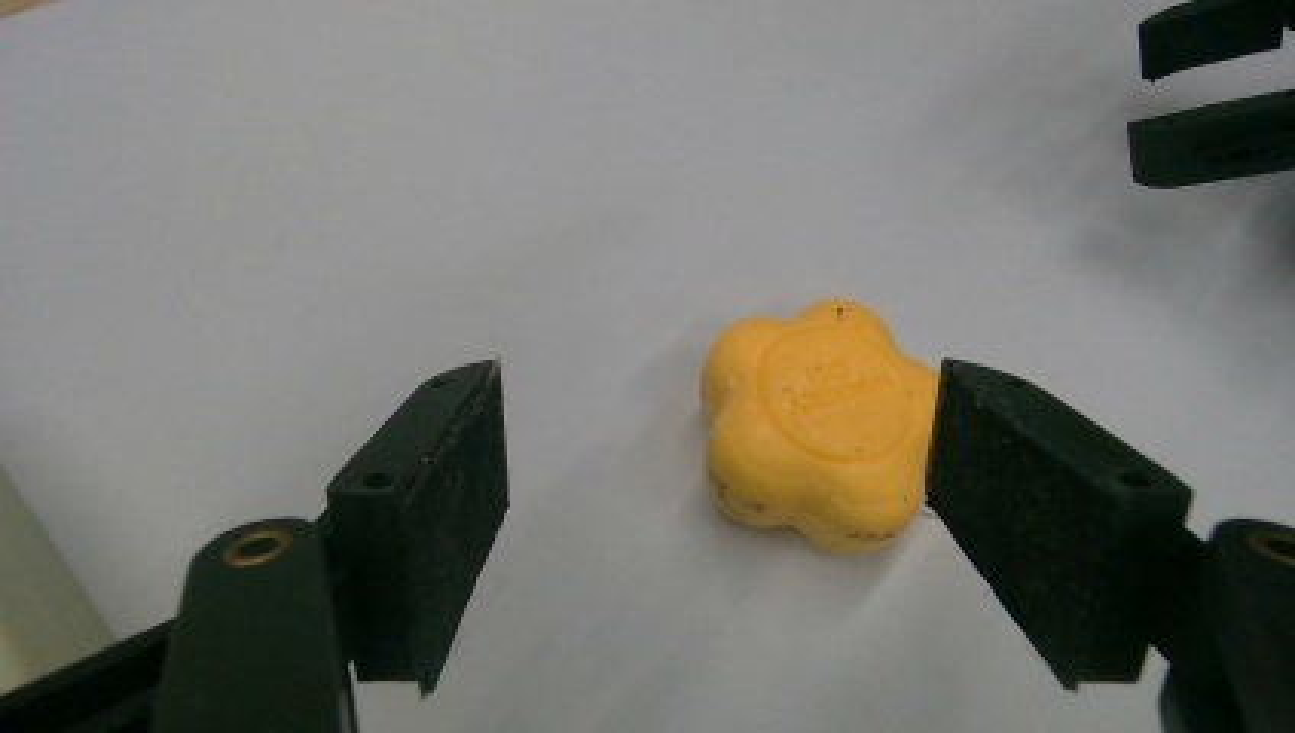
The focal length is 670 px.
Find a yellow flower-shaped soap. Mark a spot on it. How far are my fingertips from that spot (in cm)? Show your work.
Where the fingertips would meet: pixel (704, 410), depth ≈ 11.4 cm
Yellow flower-shaped soap: pixel (823, 423), depth ≈ 15.3 cm
Forward = object depth - fingertip depth = 15.3 - 11.4 = 3.9 cm
Right of the fingertips ≈ 3.1 cm
Down from the fingertips ≈ 0.5 cm
Distance = √(forward² + right² + down²) = √(3.9² + 3.1² + 0.5²) = 5.0 cm
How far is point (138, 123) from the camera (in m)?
0.250
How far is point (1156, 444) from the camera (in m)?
0.195
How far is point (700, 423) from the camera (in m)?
0.192
